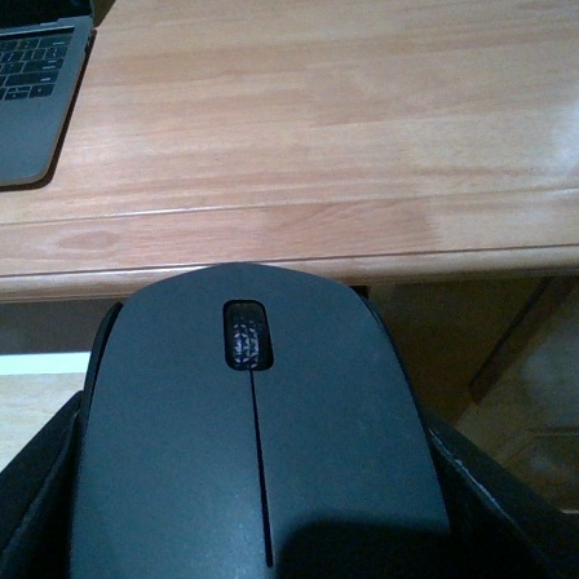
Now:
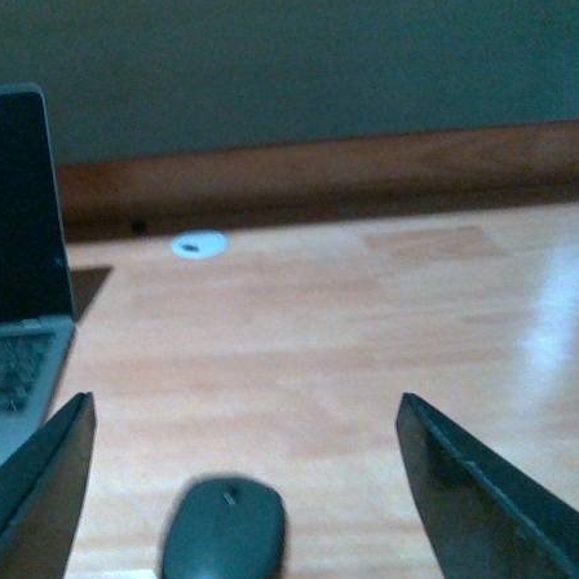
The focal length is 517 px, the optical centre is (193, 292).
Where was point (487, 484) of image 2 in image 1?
on the gripper
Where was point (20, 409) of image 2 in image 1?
[45, 91]
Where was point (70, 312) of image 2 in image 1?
[89, 13]
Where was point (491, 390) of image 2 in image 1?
[534, 67]
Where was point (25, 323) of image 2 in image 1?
[43, 25]
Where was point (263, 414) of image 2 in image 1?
[292, 91]
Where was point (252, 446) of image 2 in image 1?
[280, 116]
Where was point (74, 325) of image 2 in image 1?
[94, 25]
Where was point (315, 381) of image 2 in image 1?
[348, 64]
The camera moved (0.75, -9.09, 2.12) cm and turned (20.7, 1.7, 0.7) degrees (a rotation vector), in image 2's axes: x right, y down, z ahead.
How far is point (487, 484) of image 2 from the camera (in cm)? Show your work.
In image 1: it moves with the camera, so can't triangulate
Depth ≈ 7.4 cm
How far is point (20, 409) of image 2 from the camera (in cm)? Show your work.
In image 1: (45, 91)
Lens distortion: small
With the camera's turn undone = (45, 91) rotated by (-20.7, -1.7, -0.7) degrees = (38, 288)
Shift in y = 288 − 409 = -121 px
Pixels from centre = 288 − 292 = -4 px
Depth = (focal length × move down − pixels from centre × move ahead) / shift = (517 × (-9.09) − (-4) × 2.12) / (-121) = (-4699.53 − (-8.48)) / (-121) = -4691.05 / (-121) = 38.8 cm
